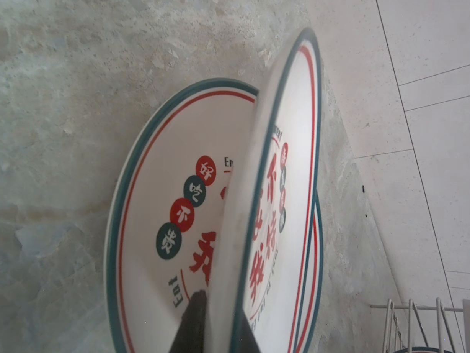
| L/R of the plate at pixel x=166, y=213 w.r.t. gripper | left |
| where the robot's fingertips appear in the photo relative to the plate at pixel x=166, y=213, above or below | below |
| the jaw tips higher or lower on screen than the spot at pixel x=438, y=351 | higher |
